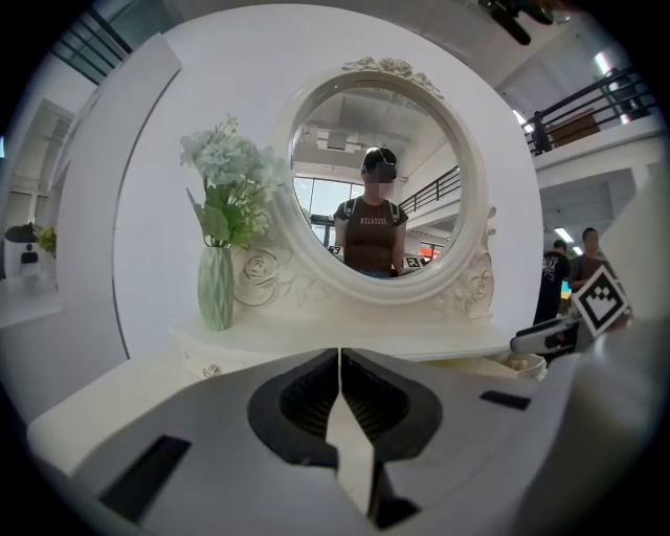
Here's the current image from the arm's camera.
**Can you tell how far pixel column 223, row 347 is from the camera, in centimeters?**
16.7

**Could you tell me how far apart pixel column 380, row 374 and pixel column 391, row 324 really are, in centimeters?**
27.2

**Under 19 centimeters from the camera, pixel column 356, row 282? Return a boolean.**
False

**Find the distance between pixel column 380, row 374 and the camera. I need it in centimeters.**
6.9

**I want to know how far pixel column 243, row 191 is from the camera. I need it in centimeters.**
15.7

